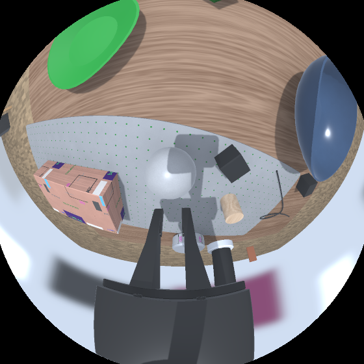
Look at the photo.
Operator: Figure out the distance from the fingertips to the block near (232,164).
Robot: 7.9 cm
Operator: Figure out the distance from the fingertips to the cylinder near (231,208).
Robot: 10.8 cm
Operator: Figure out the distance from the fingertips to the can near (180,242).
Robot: 19.3 cm
